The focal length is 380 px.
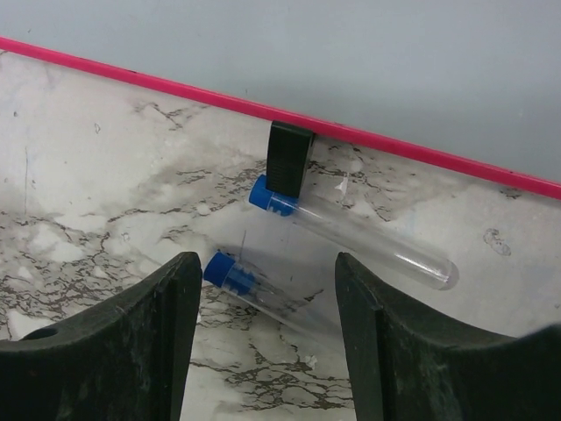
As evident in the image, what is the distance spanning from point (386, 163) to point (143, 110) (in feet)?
0.344

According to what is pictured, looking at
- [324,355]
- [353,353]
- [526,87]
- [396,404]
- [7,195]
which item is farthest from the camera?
[7,195]

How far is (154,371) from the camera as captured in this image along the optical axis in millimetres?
95

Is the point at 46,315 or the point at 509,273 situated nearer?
the point at 509,273

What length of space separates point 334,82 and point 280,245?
0.068 metres

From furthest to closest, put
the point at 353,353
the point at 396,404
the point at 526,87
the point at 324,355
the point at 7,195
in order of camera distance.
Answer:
the point at 7,195, the point at 324,355, the point at 526,87, the point at 353,353, the point at 396,404

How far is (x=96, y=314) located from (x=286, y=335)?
9.2 centimetres

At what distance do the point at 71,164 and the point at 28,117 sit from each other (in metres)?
0.031

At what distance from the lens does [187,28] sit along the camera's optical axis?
158mm

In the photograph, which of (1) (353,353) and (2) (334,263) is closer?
(1) (353,353)

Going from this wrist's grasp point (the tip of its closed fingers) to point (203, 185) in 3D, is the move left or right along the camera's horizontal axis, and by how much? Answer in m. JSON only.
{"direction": "left", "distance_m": 0.027}

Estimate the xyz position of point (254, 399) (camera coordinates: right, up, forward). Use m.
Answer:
(-0.011, -0.084, 0.168)

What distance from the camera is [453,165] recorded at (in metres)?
0.118

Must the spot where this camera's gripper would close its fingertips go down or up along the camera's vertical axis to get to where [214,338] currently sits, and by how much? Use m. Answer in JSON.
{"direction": "down", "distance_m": 0.037}

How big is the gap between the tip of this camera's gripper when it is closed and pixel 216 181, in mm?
41

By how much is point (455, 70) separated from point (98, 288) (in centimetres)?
17.8

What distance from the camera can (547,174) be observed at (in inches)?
5.43

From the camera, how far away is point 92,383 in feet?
0.212

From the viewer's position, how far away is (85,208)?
17.4cm

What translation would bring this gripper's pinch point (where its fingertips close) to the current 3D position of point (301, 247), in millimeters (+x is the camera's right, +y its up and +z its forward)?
(14, 4, 8)

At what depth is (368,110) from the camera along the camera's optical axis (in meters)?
0.148

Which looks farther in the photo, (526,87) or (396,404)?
(526,87)

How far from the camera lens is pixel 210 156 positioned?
0.527ft

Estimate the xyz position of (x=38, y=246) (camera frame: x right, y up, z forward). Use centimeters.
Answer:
(-11.6, -1.7, 18.1)

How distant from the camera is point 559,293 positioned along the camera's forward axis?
0.140 meters

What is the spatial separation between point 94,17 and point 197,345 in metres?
0.151

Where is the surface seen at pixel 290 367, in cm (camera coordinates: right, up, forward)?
(0.4, -6.8, 16.3)
